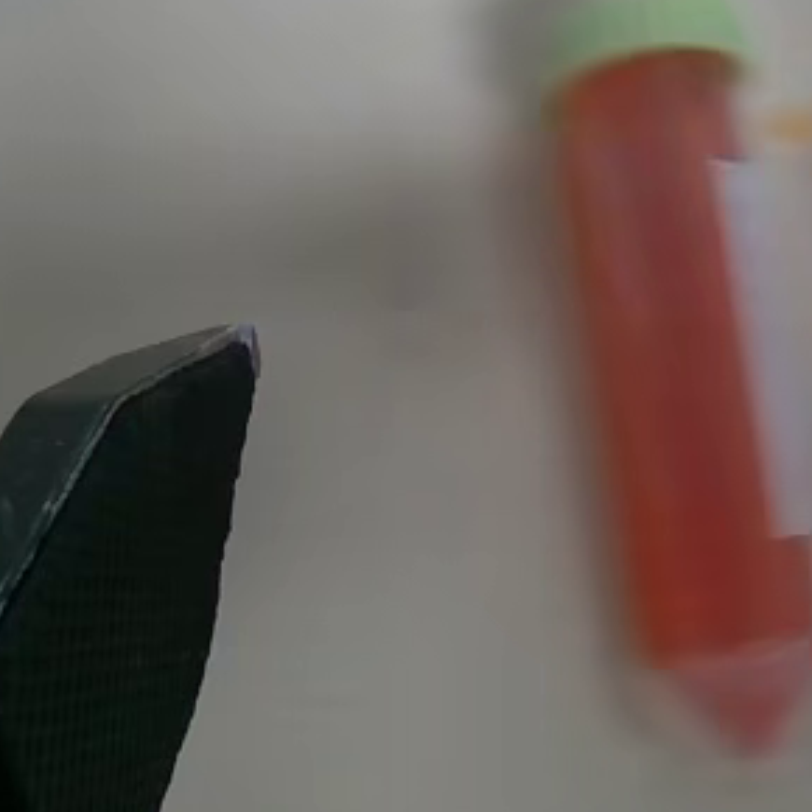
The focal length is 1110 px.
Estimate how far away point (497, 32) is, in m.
0.191
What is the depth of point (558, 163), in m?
0.182
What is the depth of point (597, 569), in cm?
16.8
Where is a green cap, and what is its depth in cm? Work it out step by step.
Pixel: (631, 21)
Opposite edges: (558, 45), (738, 21)
Size in pixels = √((738 - 558)² + (45 - 21)²) = 182 px
Physical size ≈ 3.1 cm
Distance = focal length × physical size / size in pixels = 1110 × 3.1 / 182 = 18.9 cm
